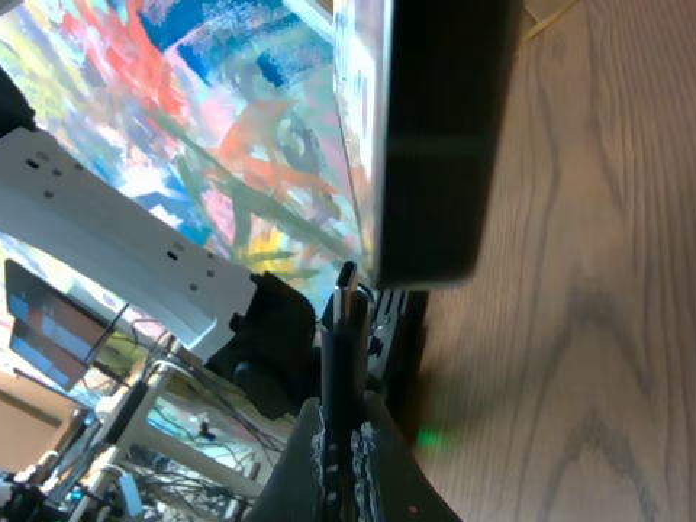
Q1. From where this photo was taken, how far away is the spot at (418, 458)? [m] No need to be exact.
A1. around 0.4 m

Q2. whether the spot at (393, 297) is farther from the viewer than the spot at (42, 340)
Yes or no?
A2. no

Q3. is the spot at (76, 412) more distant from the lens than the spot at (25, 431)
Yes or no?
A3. no

